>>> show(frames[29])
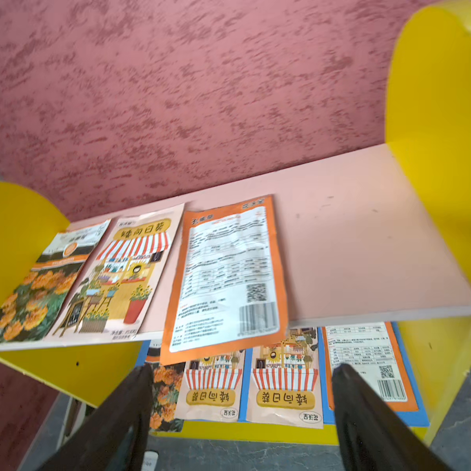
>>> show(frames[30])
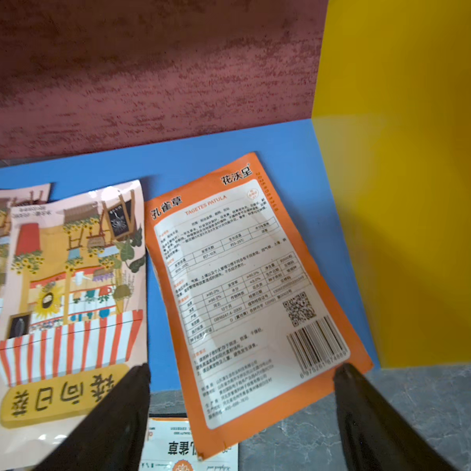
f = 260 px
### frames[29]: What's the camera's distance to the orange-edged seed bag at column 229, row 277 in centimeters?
24.4 centimetres or so.

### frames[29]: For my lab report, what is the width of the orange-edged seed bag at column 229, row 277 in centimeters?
10.8 centimetres, roughly.

